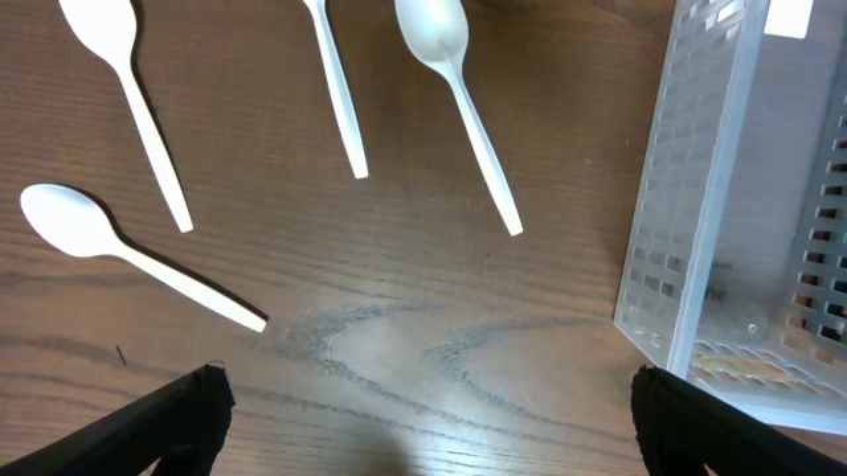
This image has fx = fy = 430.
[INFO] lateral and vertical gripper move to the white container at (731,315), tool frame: 20 centimetres to the right, then 9 centimetres down
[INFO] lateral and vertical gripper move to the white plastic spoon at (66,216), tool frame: 22 centimetres to the left, then 3 centimetres down
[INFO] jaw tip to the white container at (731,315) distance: 27 centimetres
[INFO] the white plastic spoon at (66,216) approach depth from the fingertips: 17 centimetres
